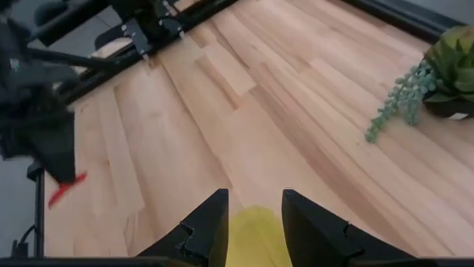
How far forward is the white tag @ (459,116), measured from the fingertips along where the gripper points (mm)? 236
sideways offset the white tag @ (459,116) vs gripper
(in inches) right: 11
